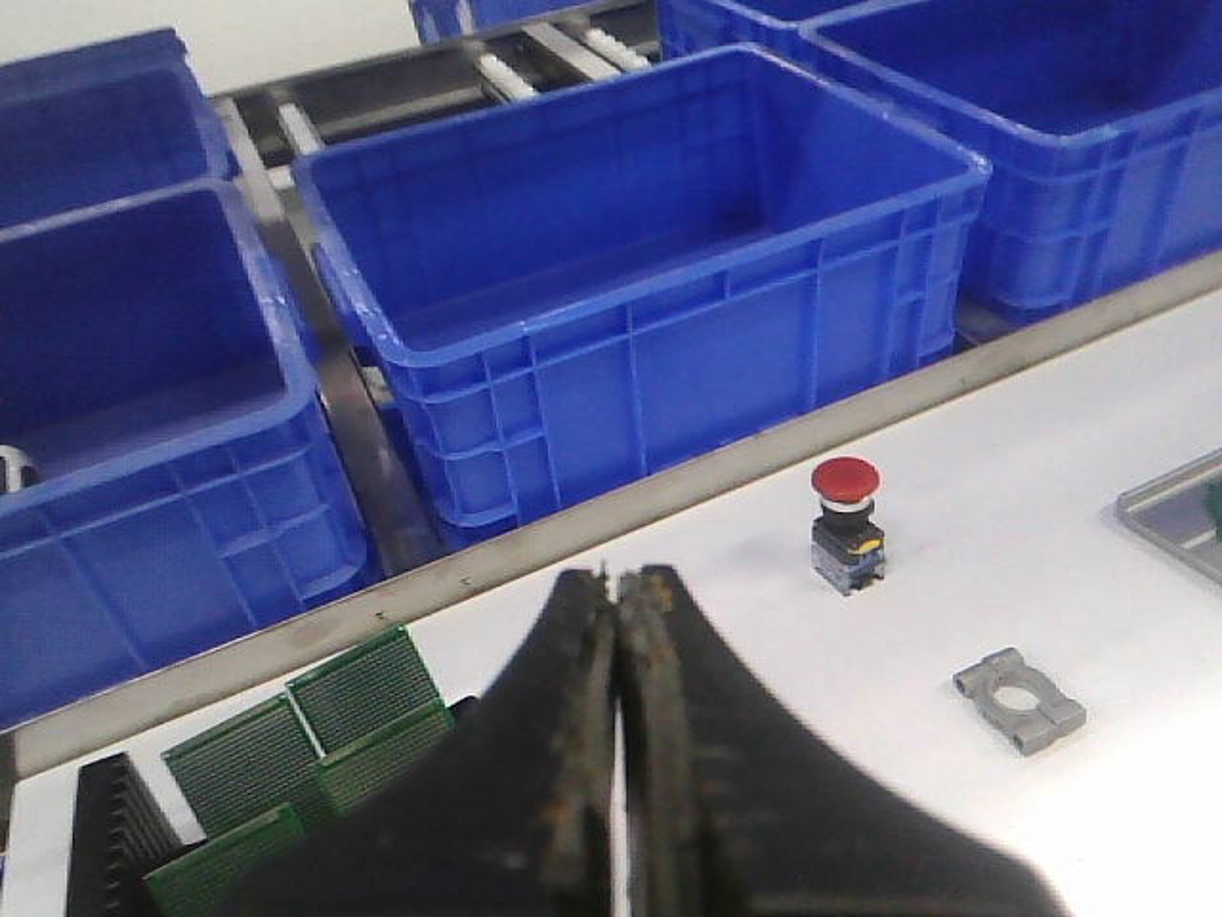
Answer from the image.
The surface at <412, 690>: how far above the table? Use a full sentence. Relative to the table, the height of the surface at <412, 690> is 8.0 cm.
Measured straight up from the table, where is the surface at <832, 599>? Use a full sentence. Relative to the table, the height of the surface at <832, 599> is 0.0 cm.
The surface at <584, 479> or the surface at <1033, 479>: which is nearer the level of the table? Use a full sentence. The one that's lower is the surface at <1033, 479>.
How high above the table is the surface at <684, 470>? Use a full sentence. Measured up from the table, the surface at <684, 470> is at 3.4 cm.
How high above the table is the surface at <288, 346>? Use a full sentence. Measured up from the table, the surface at <288, 346> is at 18.1 cm.
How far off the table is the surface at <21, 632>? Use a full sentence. Relative to the table, the height of the surface at <21, 632> is 9.1 cm.
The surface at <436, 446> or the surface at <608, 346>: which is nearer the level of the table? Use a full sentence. Of the surface at <436, 446> and the surface at <608, 346>, the surface at <436, 446> is lower.
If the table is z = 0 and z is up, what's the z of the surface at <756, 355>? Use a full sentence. Relative to the table, the height of the surface at <756, 355> is 9.9 cm.
